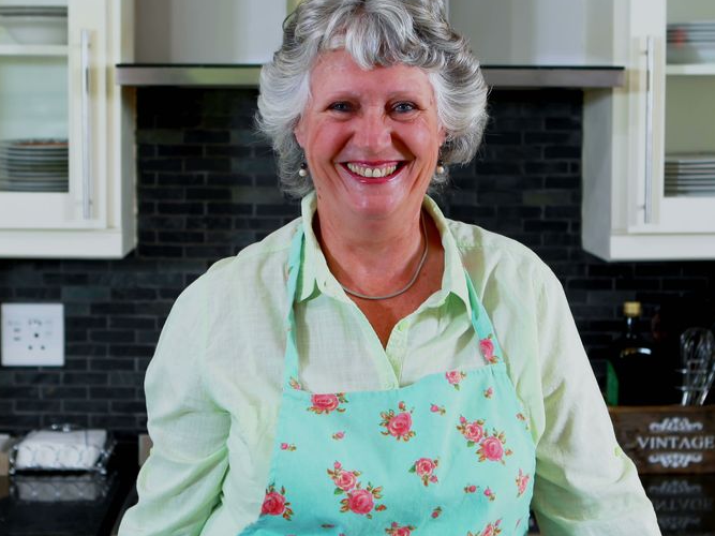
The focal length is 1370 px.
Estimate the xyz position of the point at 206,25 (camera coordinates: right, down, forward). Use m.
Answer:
(-0.32, -0.52, 2.92)

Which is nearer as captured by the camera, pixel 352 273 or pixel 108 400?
pixel 352 273

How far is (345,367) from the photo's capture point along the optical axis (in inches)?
66.4

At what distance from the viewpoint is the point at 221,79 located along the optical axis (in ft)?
8.41

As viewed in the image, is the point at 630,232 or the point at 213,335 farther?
the point at 630,232

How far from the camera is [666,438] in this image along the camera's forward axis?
281 cm

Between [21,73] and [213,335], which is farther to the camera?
[21,73]

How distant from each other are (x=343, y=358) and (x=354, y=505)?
0.60ft

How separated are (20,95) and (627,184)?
118 centimetres

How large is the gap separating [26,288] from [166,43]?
619 mm

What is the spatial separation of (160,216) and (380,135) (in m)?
1.41

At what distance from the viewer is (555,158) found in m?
2.99

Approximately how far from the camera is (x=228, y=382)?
1.68 m

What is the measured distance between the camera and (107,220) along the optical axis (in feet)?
8.60

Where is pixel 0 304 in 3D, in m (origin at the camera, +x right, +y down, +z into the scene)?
(-0.78, 0.08, 3.00)

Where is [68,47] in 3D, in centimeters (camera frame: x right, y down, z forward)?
(-55, -42, 259)

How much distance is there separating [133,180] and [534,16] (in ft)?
3.05

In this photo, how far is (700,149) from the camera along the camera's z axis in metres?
2.66

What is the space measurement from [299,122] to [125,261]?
1.33 meters

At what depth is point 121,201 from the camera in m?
2.65

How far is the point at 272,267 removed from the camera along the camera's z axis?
175 centimetres
